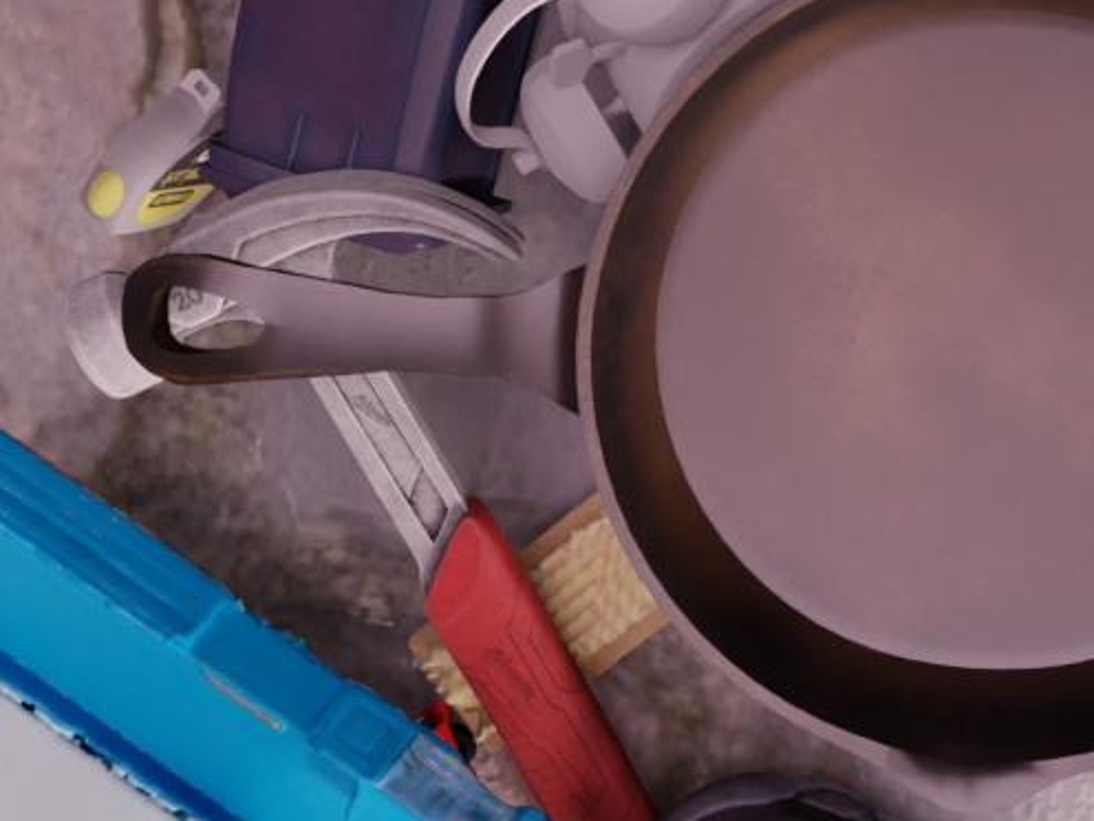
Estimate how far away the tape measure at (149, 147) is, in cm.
66.7
